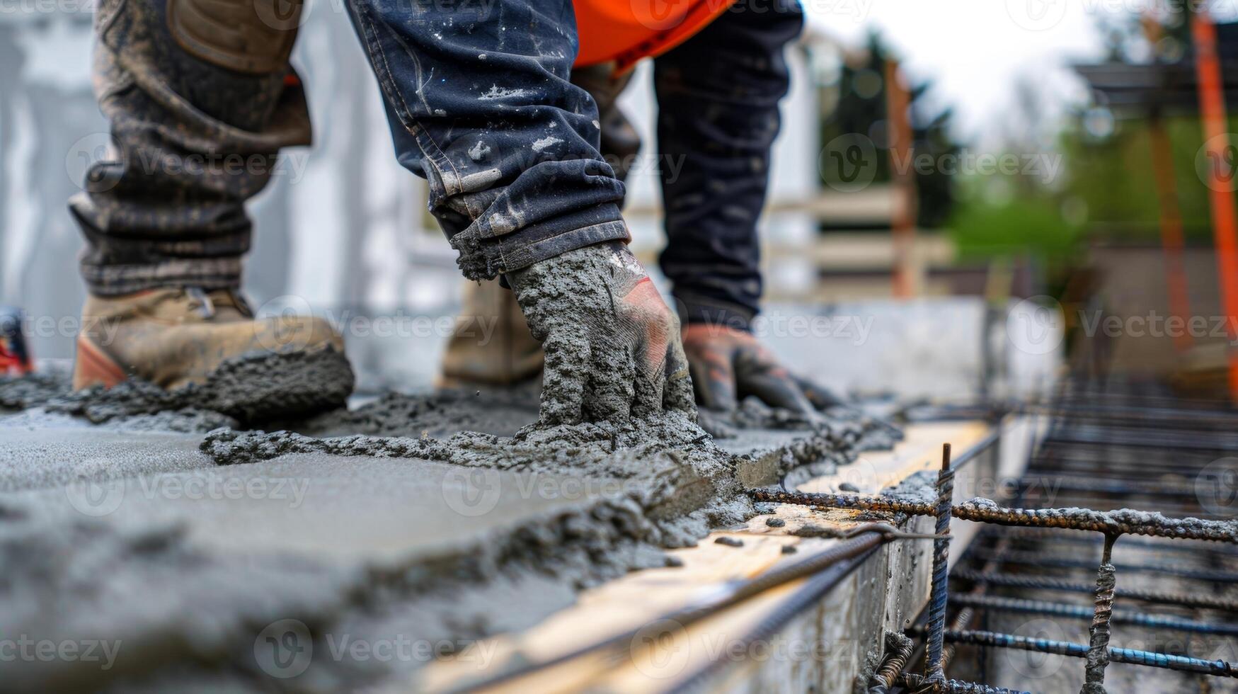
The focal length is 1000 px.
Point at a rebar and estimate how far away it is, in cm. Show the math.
Position in the image: (940, 570)
Opposite edges: (932, 682), (947, 444)
Size in pixels = √((947 − 932)² + (682 − 444)²) = 238 px
Real size ≈ 16.6 cm
Depth = focal length × real size / size in pixels = 1000 × 16.6 / 238 = 69.7 cm
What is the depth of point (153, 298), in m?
1.09
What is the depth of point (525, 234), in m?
0.79
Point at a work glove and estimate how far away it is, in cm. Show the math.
Position in the image: (603, 338)
Opposite edges: (553, 259), (650, 413)
Size in pixels = √((650 − 553)² + (413 − 259)²) = 182 px
Real size ≈ 14.4 cm
Depth = focal length × real size / size in pixels = 1000 × 14.4 / 182 = 79.1 cm
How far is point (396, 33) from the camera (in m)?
0.82
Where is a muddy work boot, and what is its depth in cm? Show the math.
Position in the image: (214, 353)
Opposite edges: (83, 331), (353, 378)
Size in pixels = √((353 − 83)² + (378 − 331)²) = 274 px
Real size ≈ 28.7 cm
Depth = focal length × real size / size in pixels = 1000 × 28.7 / 274 = 104.7 cm
